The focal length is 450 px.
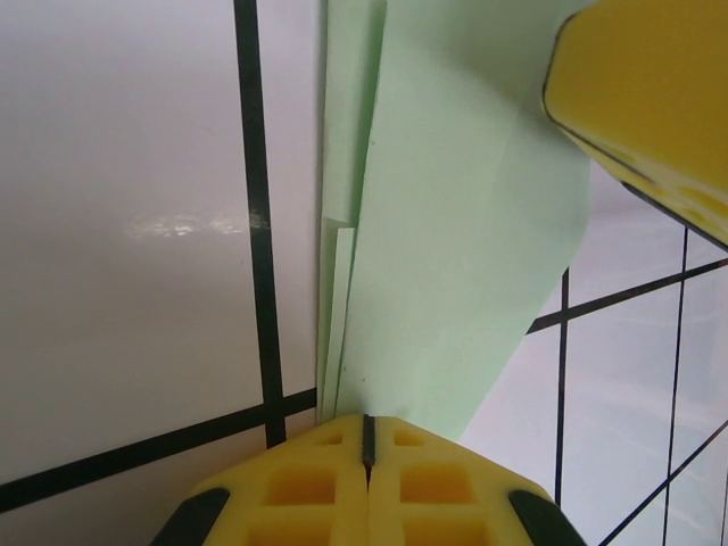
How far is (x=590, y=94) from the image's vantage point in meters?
0.06

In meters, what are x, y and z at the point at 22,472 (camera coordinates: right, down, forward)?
(-0.046, 0.027, 0.061)

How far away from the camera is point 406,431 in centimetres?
8.3

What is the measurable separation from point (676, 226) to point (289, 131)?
7.18 inches

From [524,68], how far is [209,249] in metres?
0.09

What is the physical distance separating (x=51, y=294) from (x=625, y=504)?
0.718ft

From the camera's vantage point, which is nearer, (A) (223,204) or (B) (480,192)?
(A) (223,204)

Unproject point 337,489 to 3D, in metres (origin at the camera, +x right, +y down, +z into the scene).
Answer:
(-0.004, 0.031, 0.064)

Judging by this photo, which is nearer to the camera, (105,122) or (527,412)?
(105,122)

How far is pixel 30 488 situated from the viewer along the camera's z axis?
0.06m

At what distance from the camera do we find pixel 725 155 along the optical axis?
0.05 m

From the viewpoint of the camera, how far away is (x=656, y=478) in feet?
0.67

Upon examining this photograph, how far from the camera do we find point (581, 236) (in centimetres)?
14.2

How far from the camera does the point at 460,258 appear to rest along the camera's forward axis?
10.8 cm

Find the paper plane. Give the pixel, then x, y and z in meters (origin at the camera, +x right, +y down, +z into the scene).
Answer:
[455,228], at (0.022, -0.011, 0.106)

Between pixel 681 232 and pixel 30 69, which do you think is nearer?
pixel 30 69

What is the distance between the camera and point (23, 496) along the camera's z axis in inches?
2.41

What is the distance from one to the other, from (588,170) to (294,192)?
0.340 ft
